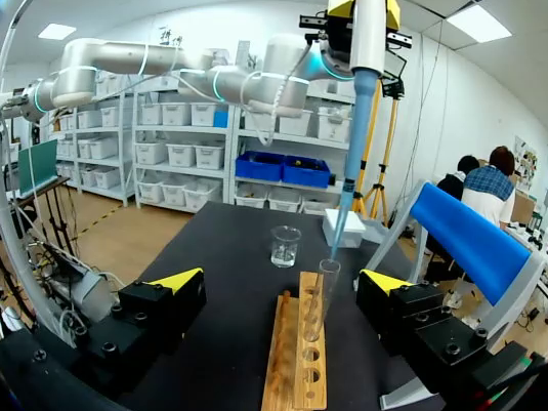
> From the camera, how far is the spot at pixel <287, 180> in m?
about 1.89 metres
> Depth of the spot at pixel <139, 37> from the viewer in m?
about 1.91 metres
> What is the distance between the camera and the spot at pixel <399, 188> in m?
about 2.35 metres
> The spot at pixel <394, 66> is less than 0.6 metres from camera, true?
nope
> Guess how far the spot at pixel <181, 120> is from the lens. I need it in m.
about 1.87 metres
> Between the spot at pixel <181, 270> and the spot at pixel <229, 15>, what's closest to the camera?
the spot at pixel <181, 270>
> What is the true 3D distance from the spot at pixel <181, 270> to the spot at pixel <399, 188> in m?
about 2.62 metres
